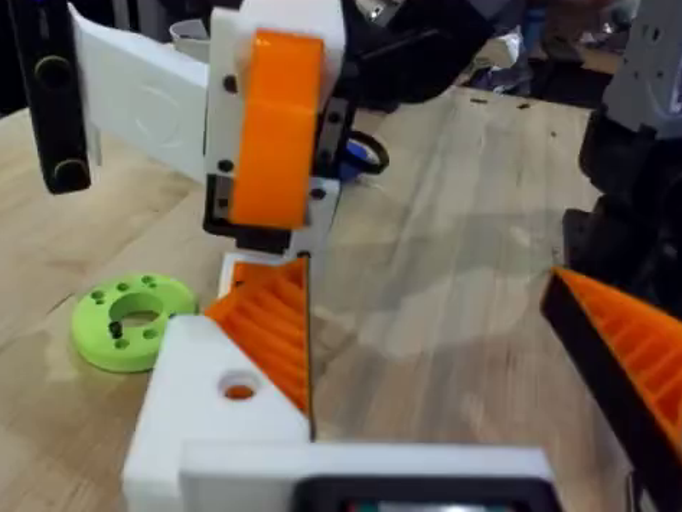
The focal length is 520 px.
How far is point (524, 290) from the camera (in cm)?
46.6
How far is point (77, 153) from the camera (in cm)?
31.8
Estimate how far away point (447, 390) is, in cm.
36.8
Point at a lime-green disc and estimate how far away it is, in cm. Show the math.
Pixel: (133, 306)
Edges: (90, 363), (163, 276)
Apparent size = sqrt((163 - 90)^2 + (363 - 276)^2) = 114 px
True size: about 8.6 cm
Distance from the camera = focal length * true size / apparent size = 520 * 8.6 / 114 = 39.2 cm
